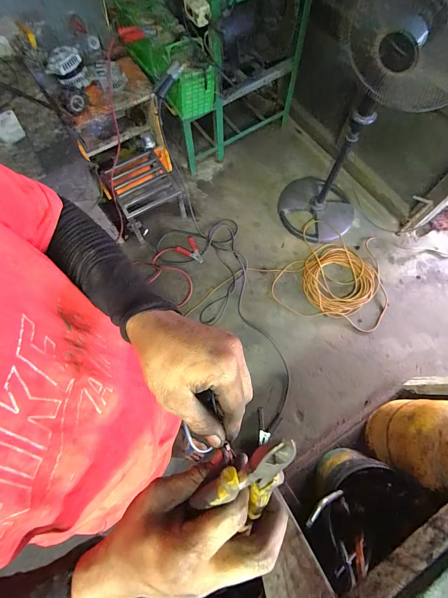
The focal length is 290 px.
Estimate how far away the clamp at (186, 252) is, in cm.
157.1
